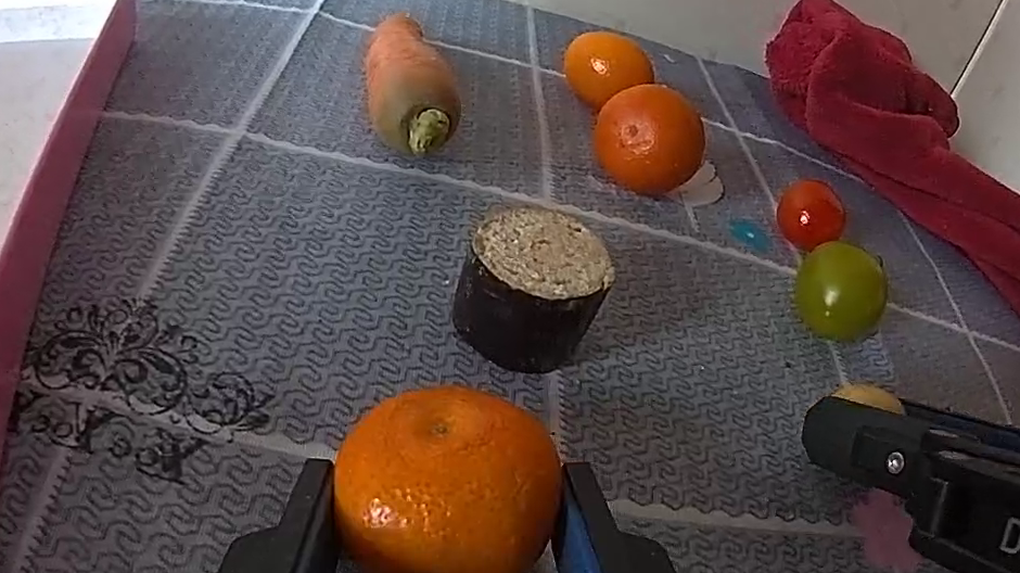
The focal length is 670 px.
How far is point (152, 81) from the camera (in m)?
0.22
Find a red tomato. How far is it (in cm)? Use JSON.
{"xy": [807, 215], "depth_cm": 22.5}
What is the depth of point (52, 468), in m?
0.12
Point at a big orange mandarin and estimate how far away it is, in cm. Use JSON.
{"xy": [446, 479], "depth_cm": 9.9}
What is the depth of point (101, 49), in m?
0.18
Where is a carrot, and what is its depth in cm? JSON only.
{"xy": [409, 97], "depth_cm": 19.8}
